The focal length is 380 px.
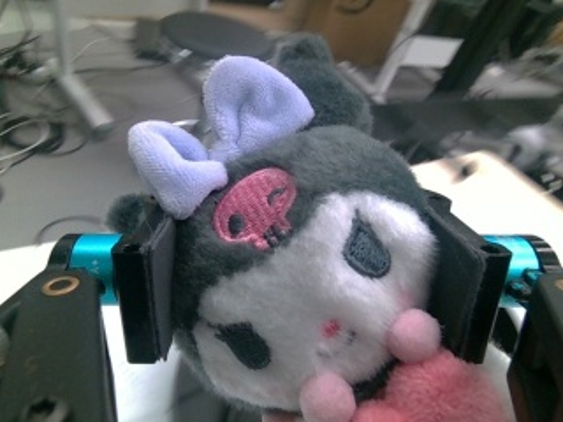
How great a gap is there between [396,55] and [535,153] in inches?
32.45

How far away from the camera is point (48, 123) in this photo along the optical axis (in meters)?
1.317

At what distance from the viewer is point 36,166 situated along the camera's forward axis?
1.186 metres

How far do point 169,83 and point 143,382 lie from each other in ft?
5.647

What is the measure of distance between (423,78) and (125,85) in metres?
1.952

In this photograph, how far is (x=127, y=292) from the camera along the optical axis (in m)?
0.074

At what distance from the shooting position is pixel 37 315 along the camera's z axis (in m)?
0.058

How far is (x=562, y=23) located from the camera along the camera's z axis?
3572 mm

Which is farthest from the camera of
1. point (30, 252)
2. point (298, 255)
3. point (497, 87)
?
point (497, 87)

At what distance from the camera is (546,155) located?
1.746 meters

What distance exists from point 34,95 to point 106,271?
167.3 cm

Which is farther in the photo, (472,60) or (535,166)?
(535,166)

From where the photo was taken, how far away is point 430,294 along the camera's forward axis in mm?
86

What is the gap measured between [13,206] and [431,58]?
6.755ft

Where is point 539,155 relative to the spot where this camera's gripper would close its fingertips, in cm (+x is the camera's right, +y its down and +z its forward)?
(113.0, -25.2, 162.8)

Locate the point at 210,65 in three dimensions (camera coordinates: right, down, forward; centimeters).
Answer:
(-17.5, -35.4, 92.2)

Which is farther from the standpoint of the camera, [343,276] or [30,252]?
[30,252]

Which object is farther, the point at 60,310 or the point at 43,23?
the point at 43,23

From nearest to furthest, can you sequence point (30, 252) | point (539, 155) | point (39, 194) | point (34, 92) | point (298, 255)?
point (298, 255) < point (30, 252) < point (39, 194) < point (34, 92) < point (539, 155)

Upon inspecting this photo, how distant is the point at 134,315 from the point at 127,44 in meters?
2.165

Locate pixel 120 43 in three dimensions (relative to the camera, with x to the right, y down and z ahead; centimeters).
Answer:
(-82.4, -85.9, 189.7)

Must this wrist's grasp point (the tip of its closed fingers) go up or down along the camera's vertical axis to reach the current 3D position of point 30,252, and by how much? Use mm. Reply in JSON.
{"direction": "down", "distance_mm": 26}

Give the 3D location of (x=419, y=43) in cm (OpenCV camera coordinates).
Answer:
(70.8, -86.7, 200.5)

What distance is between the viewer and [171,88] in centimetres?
171.9

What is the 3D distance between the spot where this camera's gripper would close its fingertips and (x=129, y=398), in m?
0.187

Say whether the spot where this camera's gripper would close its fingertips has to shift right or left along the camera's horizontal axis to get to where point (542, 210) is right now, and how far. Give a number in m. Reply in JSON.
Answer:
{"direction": "right", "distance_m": 0.363}

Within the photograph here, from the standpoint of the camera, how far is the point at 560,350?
0.060 metres
